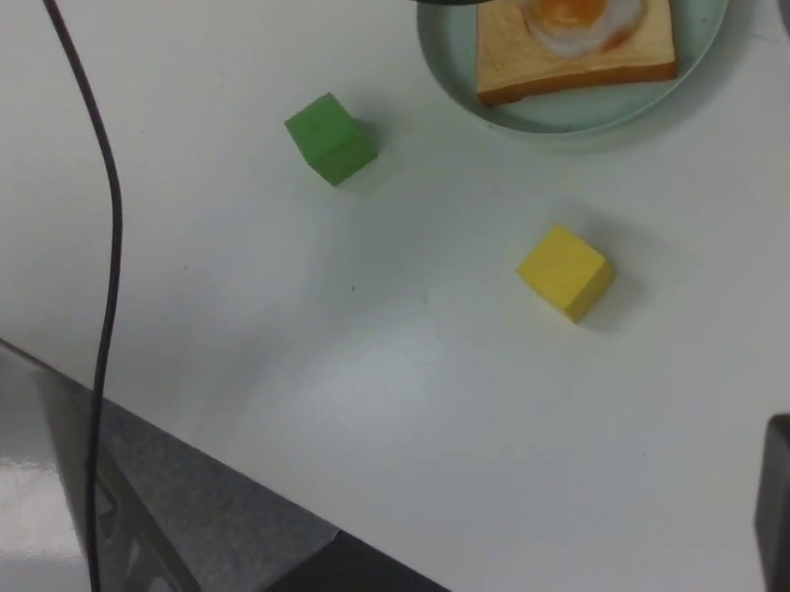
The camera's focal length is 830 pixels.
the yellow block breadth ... 4.2 centimeters
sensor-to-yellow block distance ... 43.4 centimeters
